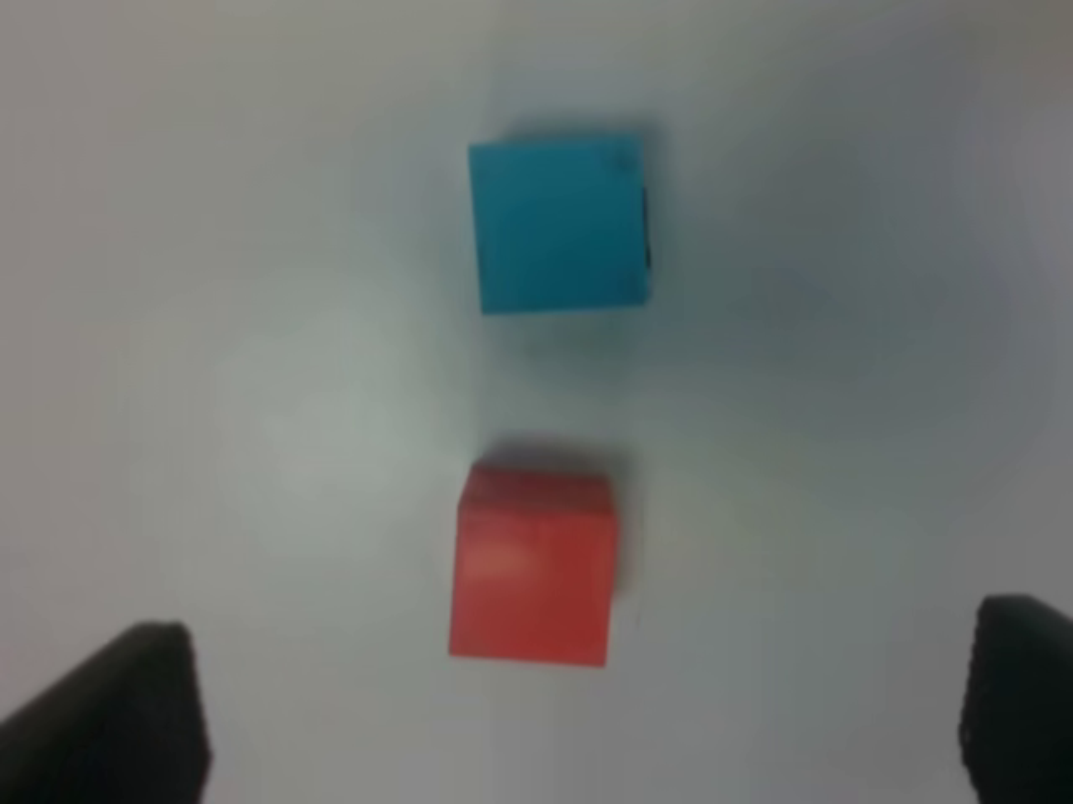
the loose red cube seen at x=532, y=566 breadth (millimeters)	40
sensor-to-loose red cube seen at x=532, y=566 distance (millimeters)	253
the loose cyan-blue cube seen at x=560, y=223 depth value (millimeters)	239
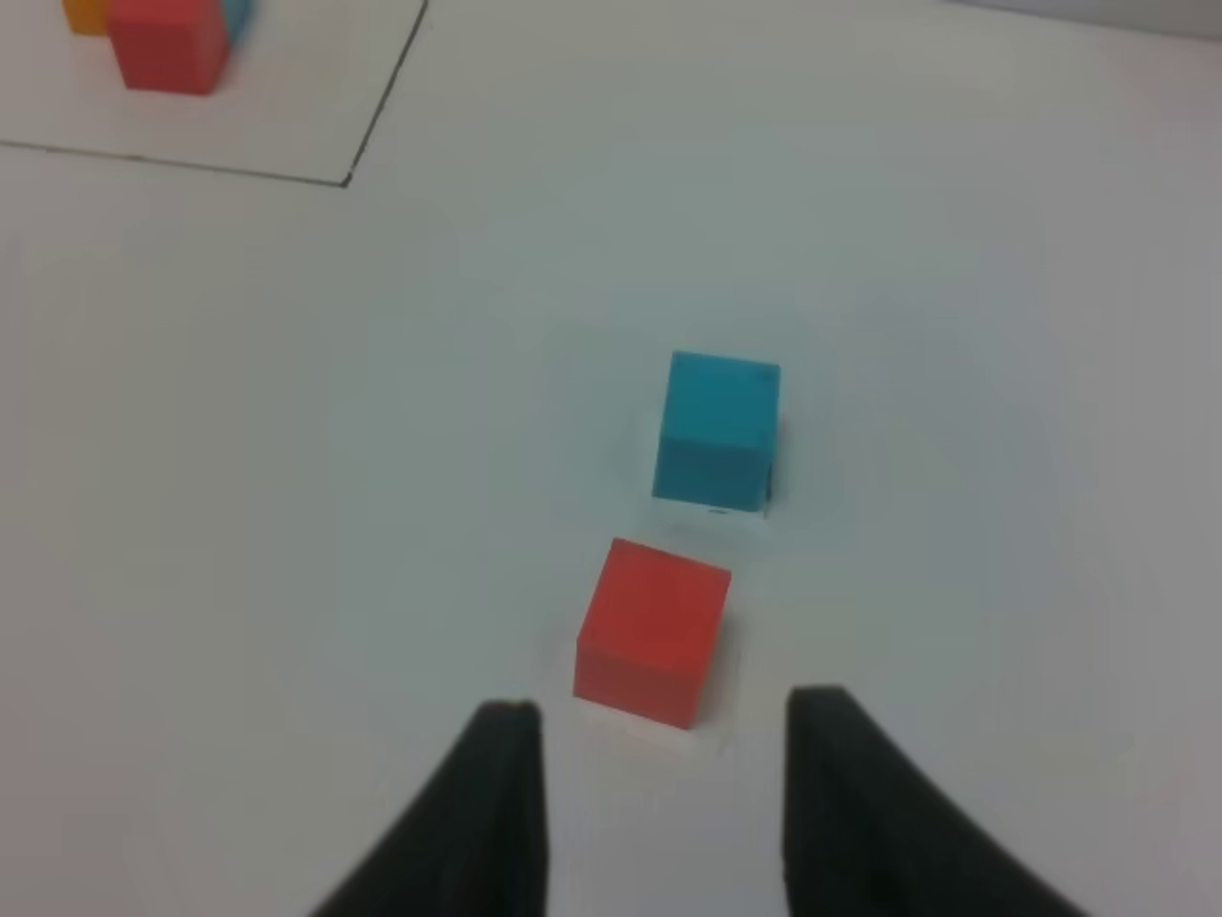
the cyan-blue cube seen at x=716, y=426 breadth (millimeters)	42
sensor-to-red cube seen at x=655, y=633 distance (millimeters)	363
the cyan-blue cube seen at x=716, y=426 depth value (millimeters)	411
